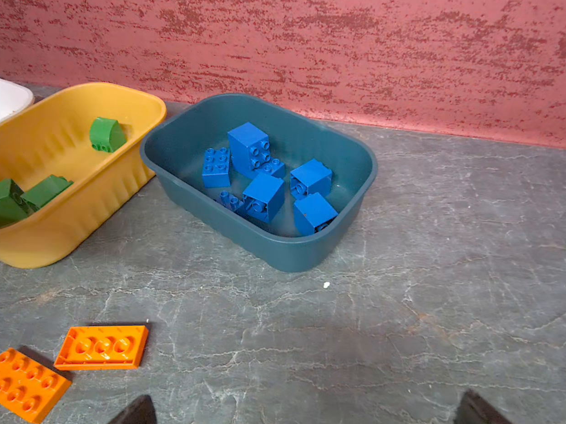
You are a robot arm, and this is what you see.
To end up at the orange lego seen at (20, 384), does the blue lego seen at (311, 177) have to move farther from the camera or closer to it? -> Closer.
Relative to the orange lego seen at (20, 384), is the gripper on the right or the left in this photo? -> Right.
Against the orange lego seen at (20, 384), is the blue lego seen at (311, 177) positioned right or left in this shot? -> Right.
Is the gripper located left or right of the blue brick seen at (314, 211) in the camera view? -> Left.
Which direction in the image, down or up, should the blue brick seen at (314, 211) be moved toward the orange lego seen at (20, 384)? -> Down.
